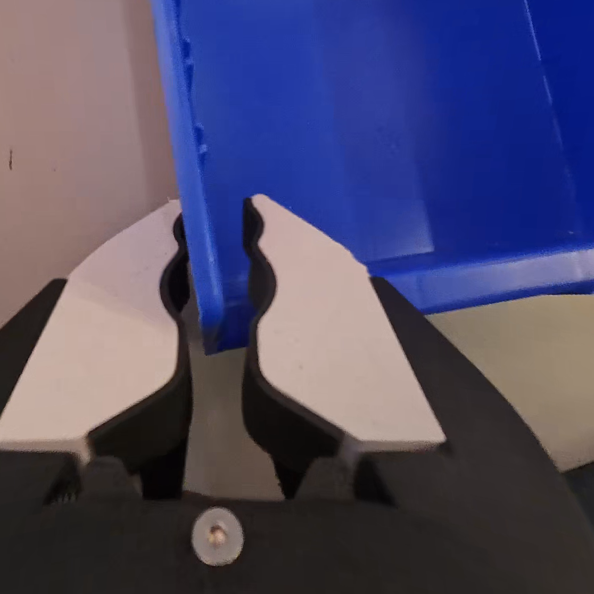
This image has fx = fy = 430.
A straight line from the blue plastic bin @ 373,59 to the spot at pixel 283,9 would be 48 mm long.
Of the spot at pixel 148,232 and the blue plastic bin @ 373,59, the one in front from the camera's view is the spot at pixel 148,232.
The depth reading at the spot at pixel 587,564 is 63 mm.
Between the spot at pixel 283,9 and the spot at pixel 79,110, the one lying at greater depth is the spot at pixel 283,9.
